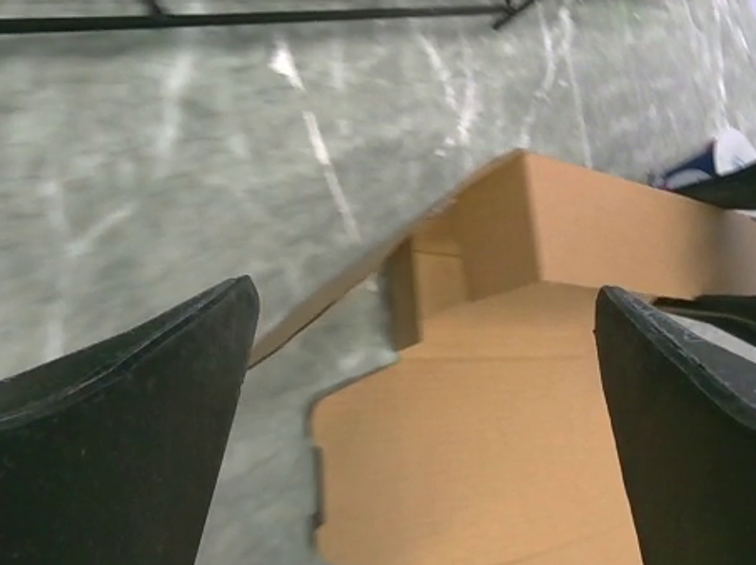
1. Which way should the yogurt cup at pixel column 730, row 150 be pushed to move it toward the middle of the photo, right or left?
left
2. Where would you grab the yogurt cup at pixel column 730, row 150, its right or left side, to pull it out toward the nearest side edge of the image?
right
